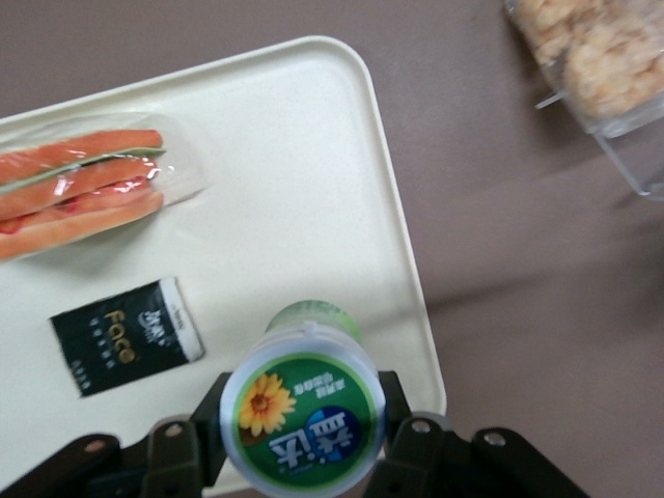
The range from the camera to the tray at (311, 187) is twenty-six centimetres.
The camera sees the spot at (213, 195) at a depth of twenty-six centimetres.
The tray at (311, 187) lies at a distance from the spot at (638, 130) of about twenty-one centimetres.
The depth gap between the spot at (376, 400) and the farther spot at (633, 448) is fourteen centimetres.
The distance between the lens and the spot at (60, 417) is twenty-seven centimetres.
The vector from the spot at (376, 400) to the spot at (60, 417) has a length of twenty-six centimetres.
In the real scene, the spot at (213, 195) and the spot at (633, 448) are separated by thirty-three centimetres, point to point.
